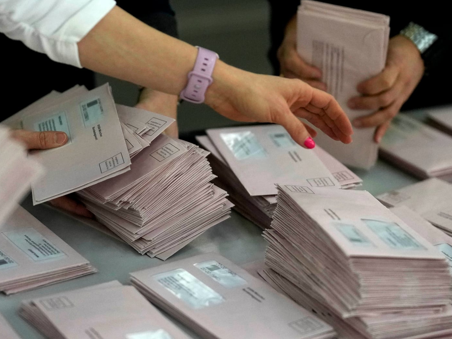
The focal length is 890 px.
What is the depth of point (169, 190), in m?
0.931
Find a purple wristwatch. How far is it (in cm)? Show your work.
Pixel: (200, 76)
Opposite edges: (190, 101), (209, 50)
Apparent size = √((209 − 190)² + (101 − 50)²) = 54 px
Actual size ≈ 5.6 cm
Distance = focal length × actual size ÷ apparent size = 890 × 5.6 ÷ 54 = 92.3 cm
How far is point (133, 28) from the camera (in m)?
0.877
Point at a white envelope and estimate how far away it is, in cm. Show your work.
Pixel: (344, 64)
Opposite edges: (335, 5), (362, 167)
Apparent size = √((362 − 335)² + (167 − 5)²) = 164 px
Actual size ≈ 20.5 cm
Distance = focal length × actual size ÷ apparent size = 890 × 20.5 ÷ 164 = 111.2 cm
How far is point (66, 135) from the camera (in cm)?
97.2
